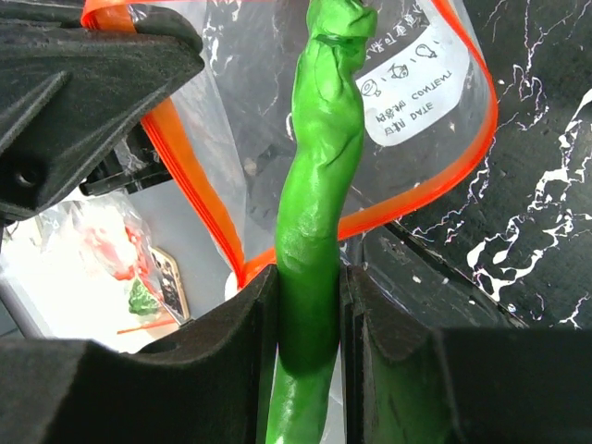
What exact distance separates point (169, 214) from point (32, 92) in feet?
1.863

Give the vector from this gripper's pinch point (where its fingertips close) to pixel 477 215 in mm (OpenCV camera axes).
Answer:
(125, -24, 128)

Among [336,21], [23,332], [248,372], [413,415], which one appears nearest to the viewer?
[413,415]

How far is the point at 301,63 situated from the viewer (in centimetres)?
12.7

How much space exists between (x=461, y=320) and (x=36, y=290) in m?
2.427

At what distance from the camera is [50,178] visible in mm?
145

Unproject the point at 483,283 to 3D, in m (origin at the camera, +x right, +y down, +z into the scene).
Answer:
(0.144, 0.047, 0.295)

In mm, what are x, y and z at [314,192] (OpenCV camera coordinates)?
(6, -9, 125)

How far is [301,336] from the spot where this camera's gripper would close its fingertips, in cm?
2.7

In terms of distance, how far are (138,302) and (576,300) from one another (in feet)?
4.135

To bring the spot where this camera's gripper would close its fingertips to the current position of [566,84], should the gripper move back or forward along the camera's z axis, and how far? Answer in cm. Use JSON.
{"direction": "forward", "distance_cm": 6.0}

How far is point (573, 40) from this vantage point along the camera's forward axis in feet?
0.654

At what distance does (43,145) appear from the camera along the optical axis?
13.7 centimetres

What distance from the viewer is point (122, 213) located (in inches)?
30.57

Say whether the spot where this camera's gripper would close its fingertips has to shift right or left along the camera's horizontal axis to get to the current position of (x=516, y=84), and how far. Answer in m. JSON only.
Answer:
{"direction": "right", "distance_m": 0.126}

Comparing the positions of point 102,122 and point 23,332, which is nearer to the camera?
point 102,122

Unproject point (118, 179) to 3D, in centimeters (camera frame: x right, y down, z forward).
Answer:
(-16.0, -3.8, 38.1)

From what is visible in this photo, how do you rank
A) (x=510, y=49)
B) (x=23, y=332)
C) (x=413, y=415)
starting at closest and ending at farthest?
(x=413, y=415) → (x=510, y=49) → (x=23, y=332)

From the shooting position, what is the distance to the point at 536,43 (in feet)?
0.697

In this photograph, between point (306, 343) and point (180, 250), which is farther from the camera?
point (180, 250)

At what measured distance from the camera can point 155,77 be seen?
12.3 centimetres

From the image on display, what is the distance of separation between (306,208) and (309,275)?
0.021 metres

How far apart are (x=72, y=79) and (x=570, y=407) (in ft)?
0.438

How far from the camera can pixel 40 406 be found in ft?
0.104

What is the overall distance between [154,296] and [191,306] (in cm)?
15.5

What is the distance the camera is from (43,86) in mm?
118
